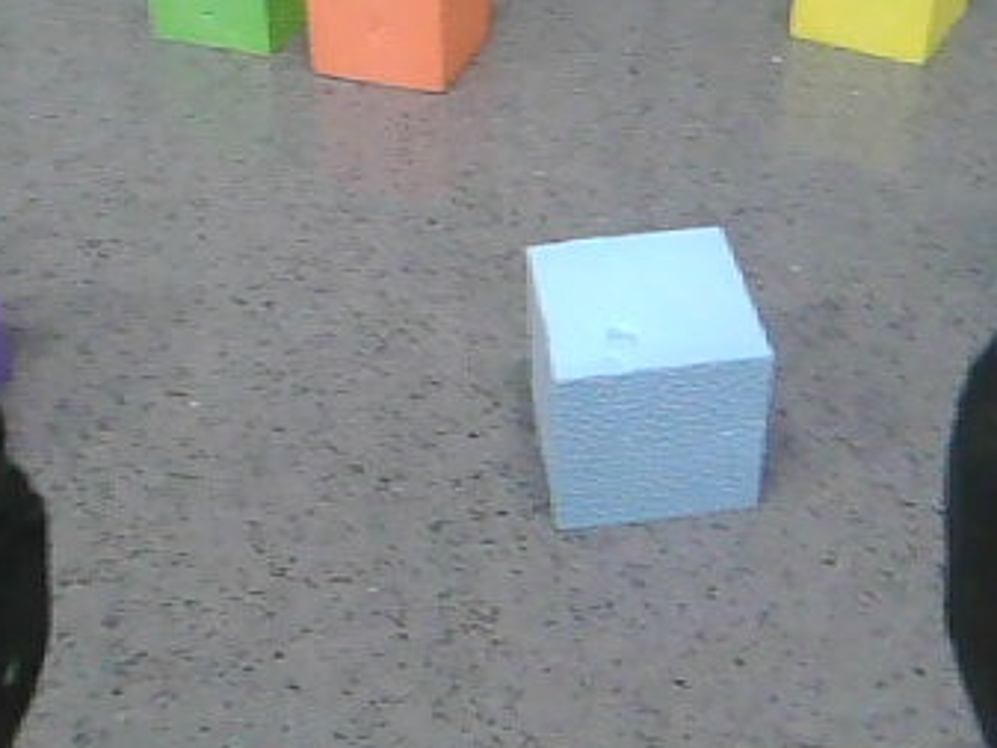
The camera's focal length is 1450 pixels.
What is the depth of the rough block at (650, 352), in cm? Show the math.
Real size ≈ 8.2 cm
Endpoints: (637, 235), (669, 518)
Size in the image = sqrt((669 - 637)^2 + (518 - 235)^2) = 285 px
Distance = focal length * real size / size in the image = 1450 * 8.2 / 285 = 41.7 cm
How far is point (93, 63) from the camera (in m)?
0.660
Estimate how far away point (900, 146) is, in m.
0.584
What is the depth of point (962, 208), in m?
0.546
